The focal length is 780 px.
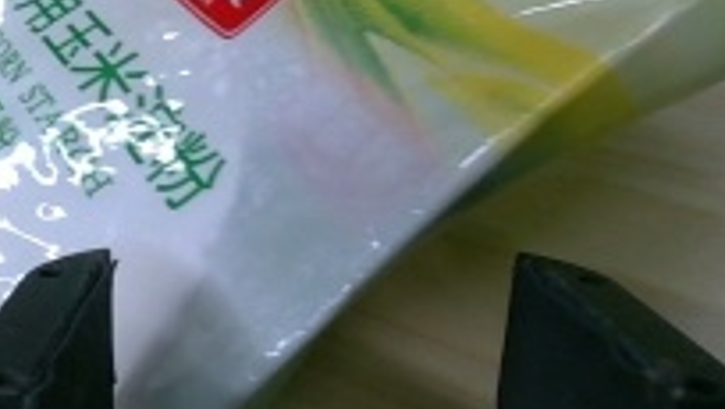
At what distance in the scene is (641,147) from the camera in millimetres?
150

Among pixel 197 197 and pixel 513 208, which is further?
pixel 513 208

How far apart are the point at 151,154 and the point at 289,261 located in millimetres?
29

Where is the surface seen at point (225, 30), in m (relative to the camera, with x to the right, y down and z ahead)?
(-0.023, -0.029, 0.127)

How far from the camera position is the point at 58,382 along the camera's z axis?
0.222 ft

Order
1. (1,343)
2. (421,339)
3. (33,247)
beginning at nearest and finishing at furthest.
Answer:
(1,343) < (33,247) < (421,339)

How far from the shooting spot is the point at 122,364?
0.308 feet

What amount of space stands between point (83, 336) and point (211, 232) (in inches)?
1.64

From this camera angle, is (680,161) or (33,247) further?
(680,161)

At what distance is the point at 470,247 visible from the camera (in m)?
0.148

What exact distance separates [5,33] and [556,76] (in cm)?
9.3

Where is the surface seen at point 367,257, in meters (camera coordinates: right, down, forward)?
(0.000, 0.007, 0.106)

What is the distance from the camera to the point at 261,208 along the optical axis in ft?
0.382

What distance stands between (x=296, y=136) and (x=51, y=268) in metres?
0.046

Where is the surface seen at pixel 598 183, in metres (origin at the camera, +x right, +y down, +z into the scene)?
(0.041, -0.004, 0.148)

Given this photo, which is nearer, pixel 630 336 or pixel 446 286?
pixel 630 336

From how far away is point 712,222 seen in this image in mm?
141

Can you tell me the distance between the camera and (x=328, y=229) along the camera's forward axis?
11.3 centimetres

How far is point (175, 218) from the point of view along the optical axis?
11.7cm

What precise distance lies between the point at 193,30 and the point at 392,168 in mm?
43

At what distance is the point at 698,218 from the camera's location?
142mm

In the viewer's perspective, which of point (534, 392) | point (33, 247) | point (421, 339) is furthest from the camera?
point (421, 339)

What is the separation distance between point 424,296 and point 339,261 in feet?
0.134
